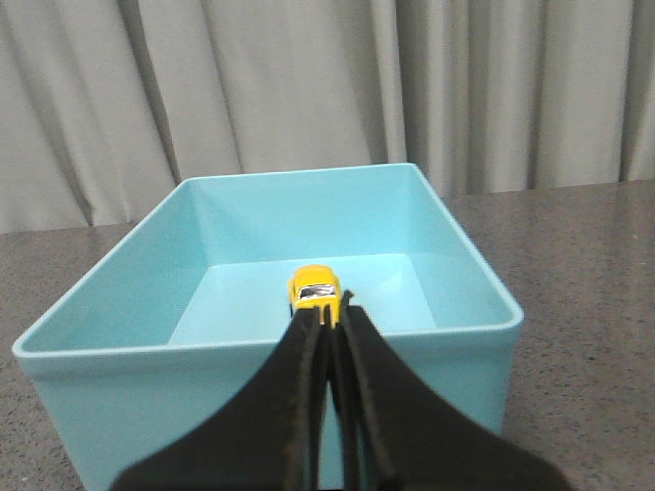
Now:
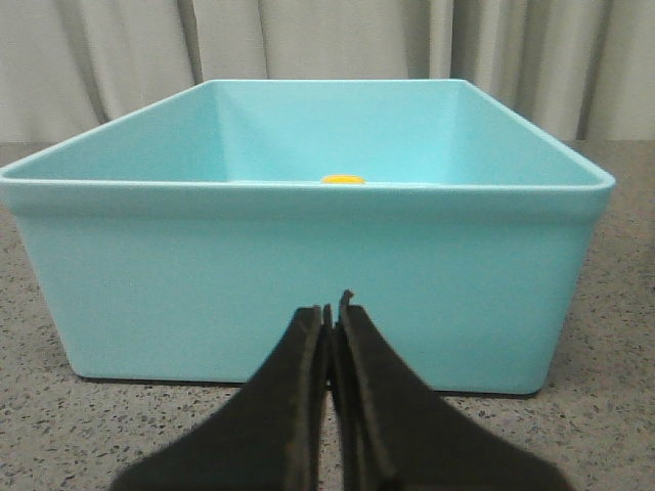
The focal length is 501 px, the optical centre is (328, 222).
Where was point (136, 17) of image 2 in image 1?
[111, 114]
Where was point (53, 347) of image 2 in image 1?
[67, 469]
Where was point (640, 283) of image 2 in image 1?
[577, 353]
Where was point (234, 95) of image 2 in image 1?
[209, 191]
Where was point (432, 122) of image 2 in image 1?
[391, 200]
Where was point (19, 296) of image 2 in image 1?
[29, 416]
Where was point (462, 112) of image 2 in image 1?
[415, 194]
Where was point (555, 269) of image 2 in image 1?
[486, 385]
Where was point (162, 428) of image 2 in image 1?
out of view
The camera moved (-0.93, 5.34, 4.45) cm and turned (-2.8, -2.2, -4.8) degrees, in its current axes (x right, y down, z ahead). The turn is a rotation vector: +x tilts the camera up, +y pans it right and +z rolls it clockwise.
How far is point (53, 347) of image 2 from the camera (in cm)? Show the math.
Same point in image 1: (67, 469)
Lens distortion: small
Corrected for the turn = (67, 469) rotated by (2.8, 2.2, 4.8) degrees = (78, 414)
Disparity in y = 414 - 347 = 67 px
Pixels from centre = 414 - 222 = 192 px
Depth = (focal length * move down - pixels from centre * move ahead) / disparity = (501 * 5.34 - 192 * 4.45) / 67 = (2675.34 - 854.4) / 67 = 1820.94 / 67 = 27.2 cm
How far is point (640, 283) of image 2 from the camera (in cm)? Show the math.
Same point in image 1: (577, 353)
Lens distortion: small
Corrected for the turn = (577, 353) rotated by (2.8, 2.2, 4.8) degrees = (587, 351)
Disparity in y = 351 - 283 = 68 px
Pixels from centre = 351 - 222 = 129 px
Depth = (focal length * move down - pixels from centre * move ahead) / disparity = (501 * 5.34 - 129 * 4.45) / 68 = (2675.34 - 574.05) / 68 = 2101.29 / 68 = 30.9 cm
